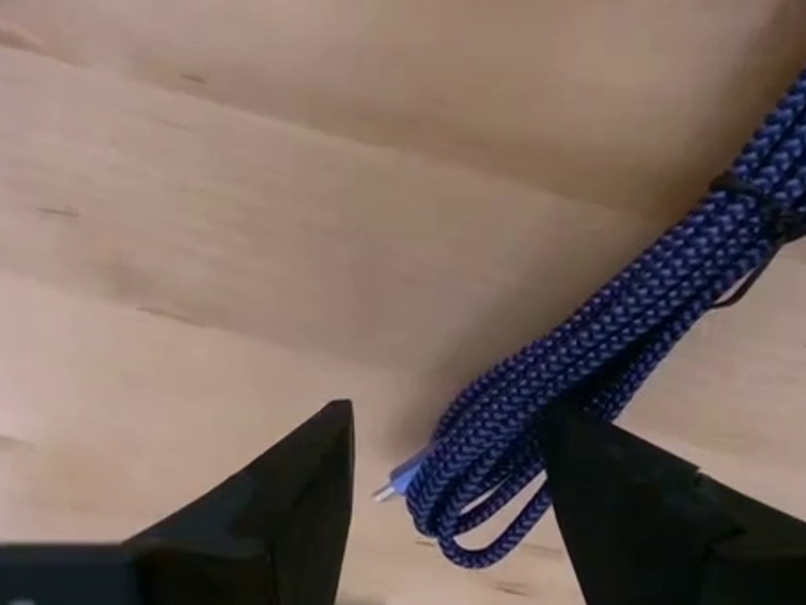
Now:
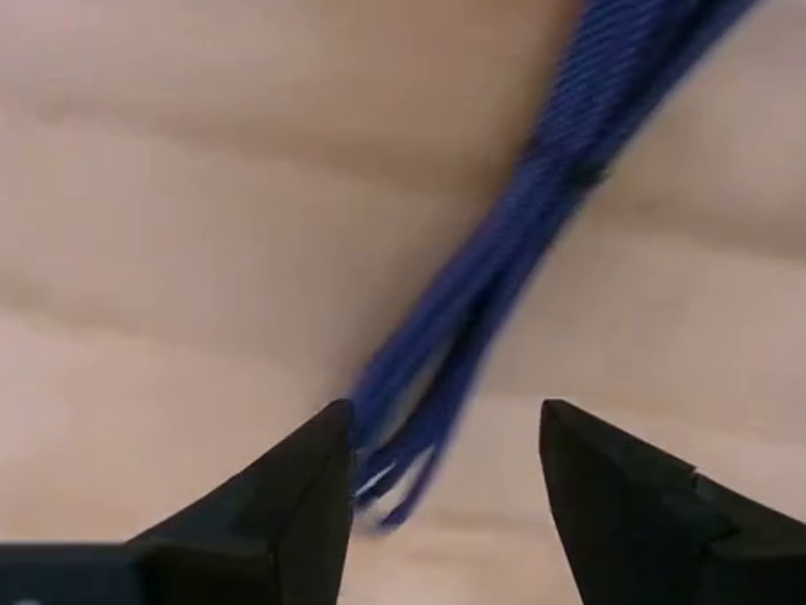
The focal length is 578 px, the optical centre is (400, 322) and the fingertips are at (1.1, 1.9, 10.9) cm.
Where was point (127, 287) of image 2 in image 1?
[230, 280]
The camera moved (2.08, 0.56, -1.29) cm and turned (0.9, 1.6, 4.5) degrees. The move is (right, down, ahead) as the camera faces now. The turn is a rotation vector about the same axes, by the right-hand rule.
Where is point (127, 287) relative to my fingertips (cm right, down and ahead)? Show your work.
In image 1: (230, 280)
Lens distortion: small
Corrected for the turn = (230, 280) rotated by (-0.9, -1.6, -4.5) degrees = (210, 303)
Disparity in x = 210 - 127 = 83 px
Pixels from centre = 210 - 400 = -190 px
Depth = (focal length * move right - pixels from centre * move ahead) / disparity = (578 * 2.08 - (-190) * (-1.29)) / 83 = (1202.24 - 245.1) / 83 = 957.14 / 83 = 11.5 cm
Right of the camera = (x - centre x) * depth / focal length = (127 - 400) * 11.5 / 578 = -5.4 cm
Down from the camera = (y - centre y) * depth / focal length = (287 - 322) * 11.5 / 578 = -0.7 cm
Offset = (right, down, depth) - fingertips = (-5.4, -0.7, 11.5) - (1.1, 1.9, 10.9) = (-6.5, -2.6, 0.6) cm
Would closing now pinch that exact spot? no
